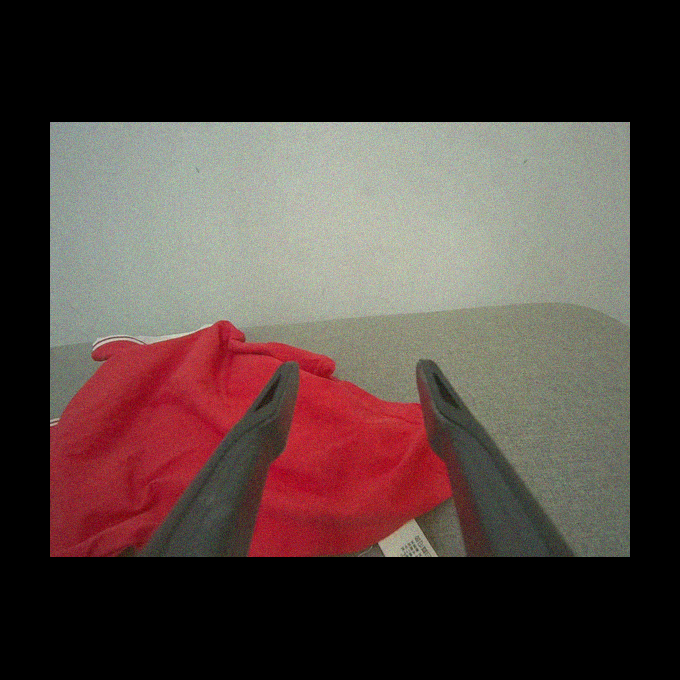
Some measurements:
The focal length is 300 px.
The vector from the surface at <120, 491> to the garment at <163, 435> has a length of 6 cm.
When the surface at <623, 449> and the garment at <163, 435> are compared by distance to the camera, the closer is the surface at <623, 449>.
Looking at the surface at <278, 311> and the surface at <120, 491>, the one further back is the surface at <278, 311>.
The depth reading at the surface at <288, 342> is 41 cm.
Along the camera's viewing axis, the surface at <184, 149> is 55 cm out.
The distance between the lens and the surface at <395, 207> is 54 cm.
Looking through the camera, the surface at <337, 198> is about 55 cm away.
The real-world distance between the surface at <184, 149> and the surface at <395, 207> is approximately 38 cm.
